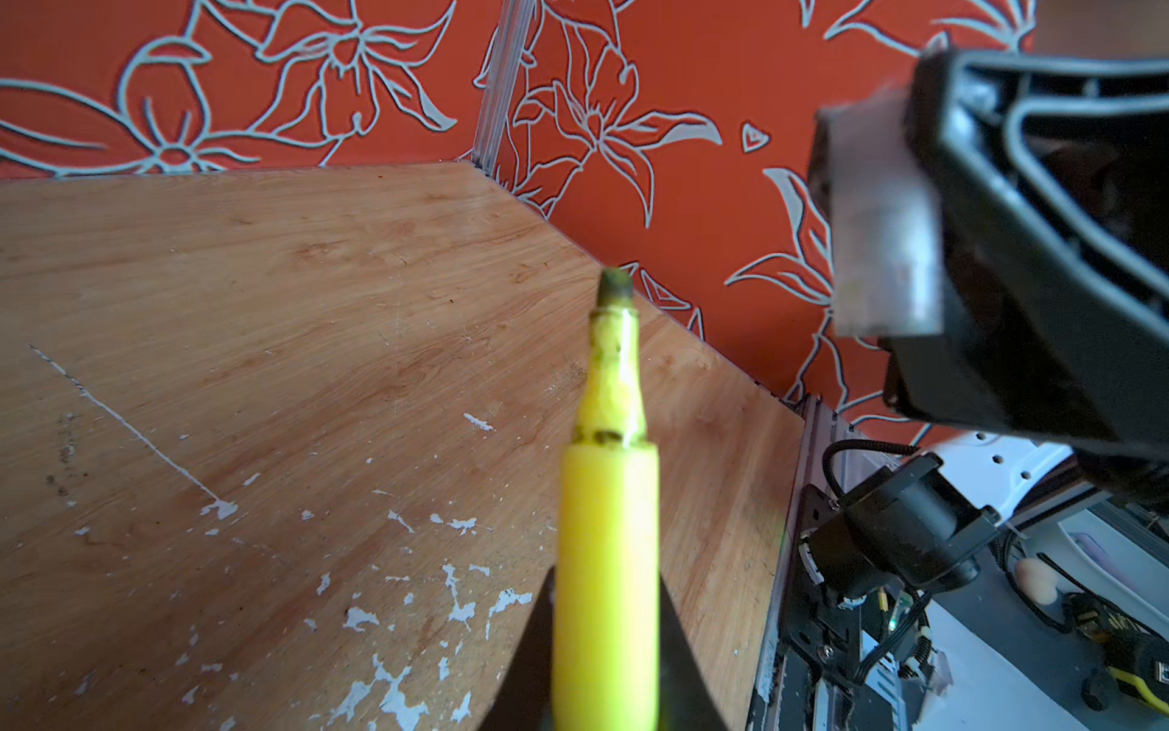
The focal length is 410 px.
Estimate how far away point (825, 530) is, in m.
0.390
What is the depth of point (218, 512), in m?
0.250
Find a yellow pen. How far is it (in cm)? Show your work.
Pixel: (608, 506)
Edge pixels: (561, 499), (659, 500)
Span in the image = √((659 − 561)² + (500 − 499)²) = 98 px
Physical span ≈ 1.5 cm
Depth = focal length × physical span ÷ span in the image = 410 × 1.5 ÷ 98 = 6.3 cm
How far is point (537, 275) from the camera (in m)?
0.581
